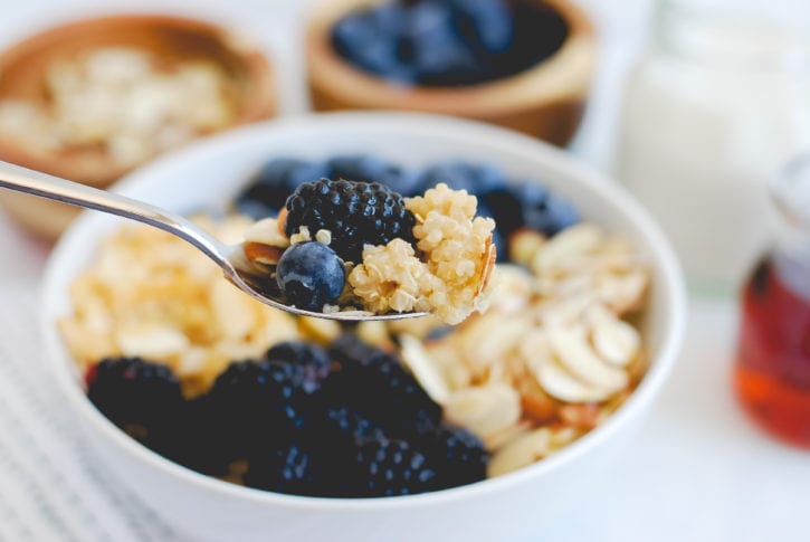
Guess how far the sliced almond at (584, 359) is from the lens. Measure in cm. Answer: It's about 30.4 cm away.
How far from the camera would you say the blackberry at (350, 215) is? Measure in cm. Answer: Close to 25.3 cm.
